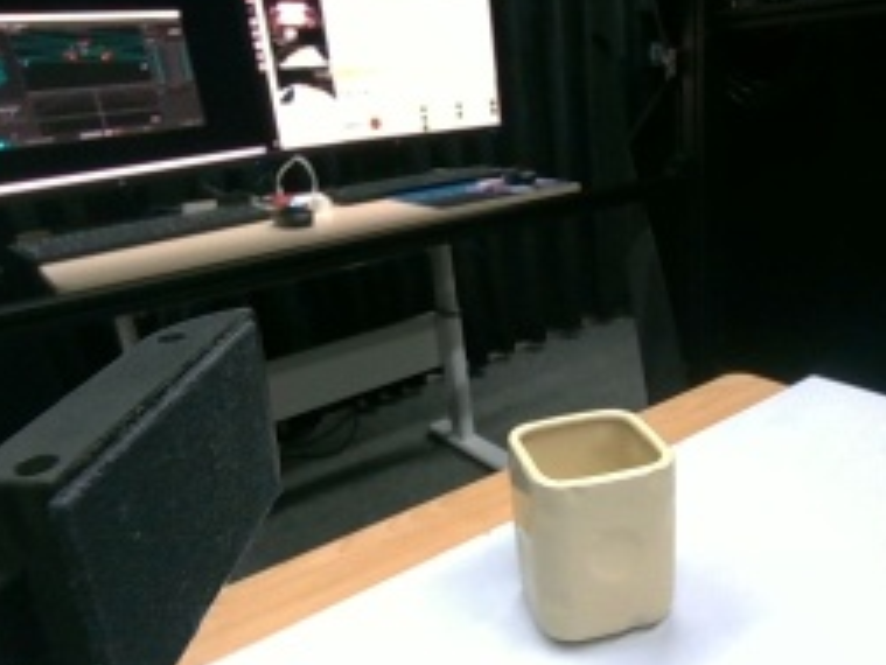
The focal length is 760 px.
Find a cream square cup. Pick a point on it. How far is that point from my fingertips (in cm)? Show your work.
Where the fingertips would meet: at (617, 388), depth ≈ 11.2 cm
Cream square cup: at (590, 456), depth ≈ 47.3 cm
Forward = object depth − fingertip depth = 47.3 − 11.2 = 36.1 cm
Right of the fingertips ≈ 1.5 cm
Down from the fingertips ≈ 4.8 cm
Distance = √(forward² + right² + down²) = √(36.1² + 1.5² + 4.8²) = 36.4 cm
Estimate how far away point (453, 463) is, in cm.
204.2
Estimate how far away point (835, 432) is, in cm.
65.4
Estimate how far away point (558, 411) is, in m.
2.282
